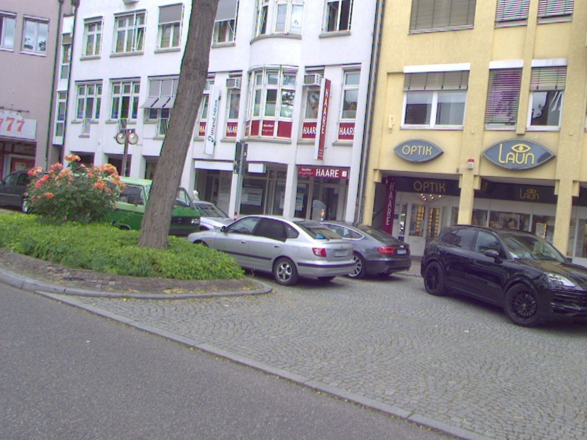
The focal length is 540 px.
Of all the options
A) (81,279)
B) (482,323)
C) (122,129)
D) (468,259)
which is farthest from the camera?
(122,129)

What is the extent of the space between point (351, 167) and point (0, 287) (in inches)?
558

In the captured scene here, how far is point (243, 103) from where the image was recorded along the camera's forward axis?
24.4 m

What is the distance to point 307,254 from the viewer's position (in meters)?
11.6

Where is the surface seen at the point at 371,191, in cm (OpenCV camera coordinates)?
(294, -100, 2002)

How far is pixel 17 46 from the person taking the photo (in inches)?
1434

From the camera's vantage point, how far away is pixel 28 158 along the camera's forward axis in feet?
129

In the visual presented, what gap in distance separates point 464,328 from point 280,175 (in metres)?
19.3

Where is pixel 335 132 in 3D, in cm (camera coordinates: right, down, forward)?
(171, -333, 2134)

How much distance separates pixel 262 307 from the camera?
8.84m

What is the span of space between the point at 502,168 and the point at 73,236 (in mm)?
12759

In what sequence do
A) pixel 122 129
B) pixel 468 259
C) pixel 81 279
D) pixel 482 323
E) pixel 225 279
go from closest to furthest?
1. pixel 81 279
2. pixel 482 323
3. pixel 225 279
4. pixel 468 259
5. pixel 122 129

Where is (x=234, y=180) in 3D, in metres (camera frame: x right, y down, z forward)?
(-2.54, -1.66, 24.58)

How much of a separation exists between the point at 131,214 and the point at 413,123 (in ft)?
40.9

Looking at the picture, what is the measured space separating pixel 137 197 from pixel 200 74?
6.73 m

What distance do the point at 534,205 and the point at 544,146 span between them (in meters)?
3.14

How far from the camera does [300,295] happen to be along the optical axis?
35.1 ft

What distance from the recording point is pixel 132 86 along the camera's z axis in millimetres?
29908

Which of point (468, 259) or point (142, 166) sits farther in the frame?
point (142, 166)

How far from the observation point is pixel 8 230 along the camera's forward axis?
10982 mm

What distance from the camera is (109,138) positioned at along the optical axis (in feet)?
101

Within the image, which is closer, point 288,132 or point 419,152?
point 419,152

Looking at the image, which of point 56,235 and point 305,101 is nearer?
point 56,235
